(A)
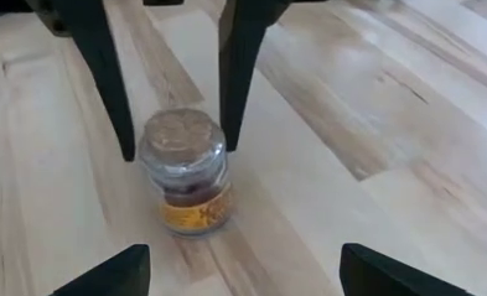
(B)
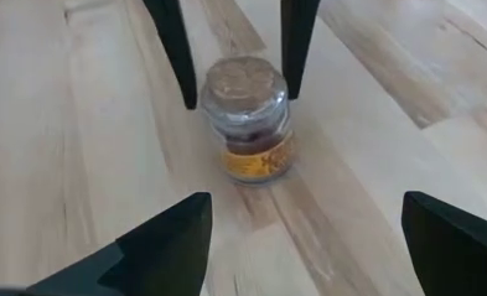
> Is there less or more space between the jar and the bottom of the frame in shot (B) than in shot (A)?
more
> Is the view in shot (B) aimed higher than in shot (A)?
no
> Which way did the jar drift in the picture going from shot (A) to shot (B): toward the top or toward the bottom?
toward the top
